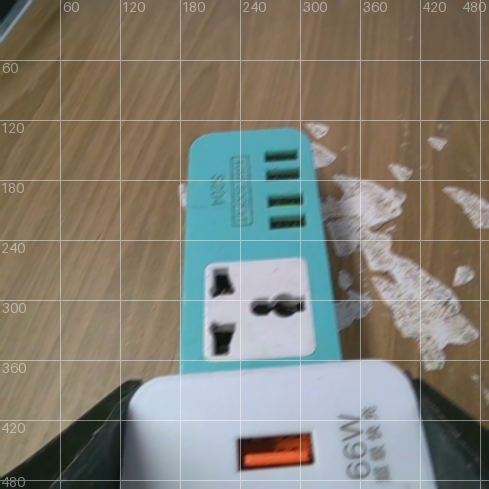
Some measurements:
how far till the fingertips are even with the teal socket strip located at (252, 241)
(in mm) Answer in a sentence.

The forward distance from the fingertips along the gripper's pointing direction to the teal socket strip located at (252, 241) is 67 millimeters.

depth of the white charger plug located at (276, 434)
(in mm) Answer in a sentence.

The white charger plug located at (276, 434) lies at roughly 73 millimeters from the camera.

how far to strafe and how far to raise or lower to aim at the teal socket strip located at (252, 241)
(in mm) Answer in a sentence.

The lateral and vertical move bringing the gripper in line with the teal socket strip located at (252, 241) is 7 millimeters left and 8 millimeters up.

